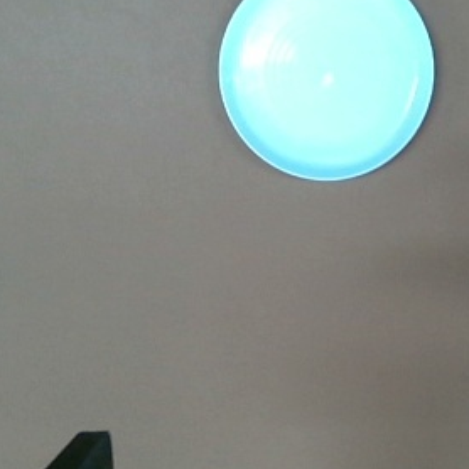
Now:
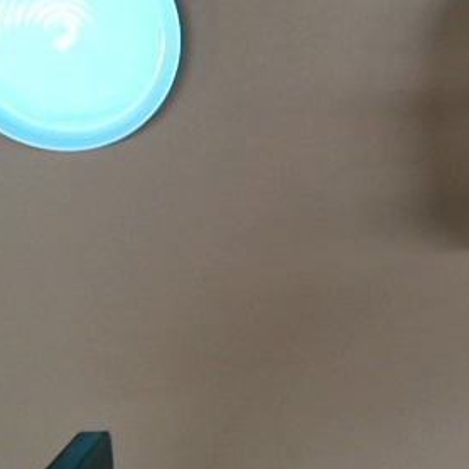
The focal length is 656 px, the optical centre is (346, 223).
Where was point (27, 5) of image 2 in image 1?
[299, 47]
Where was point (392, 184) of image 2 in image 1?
out of view
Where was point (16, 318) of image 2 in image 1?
[251, 329]
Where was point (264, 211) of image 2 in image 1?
out of view
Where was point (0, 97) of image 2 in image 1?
[266, 127]
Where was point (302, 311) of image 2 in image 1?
out of view
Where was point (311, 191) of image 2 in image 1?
out of view
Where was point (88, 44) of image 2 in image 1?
[347, 83]
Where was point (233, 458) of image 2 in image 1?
out of view
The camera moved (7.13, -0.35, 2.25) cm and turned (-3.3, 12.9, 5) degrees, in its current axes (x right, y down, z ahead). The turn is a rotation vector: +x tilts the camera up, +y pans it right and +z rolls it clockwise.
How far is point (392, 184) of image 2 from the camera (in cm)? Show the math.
Same point in image 1: out of view, so can't triangulate
Depth ≈ 62.8 cm
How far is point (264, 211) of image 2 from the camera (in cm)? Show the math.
Same point in image 1: out of view, so can't triangulate
Depth ≈ 60.7 cm
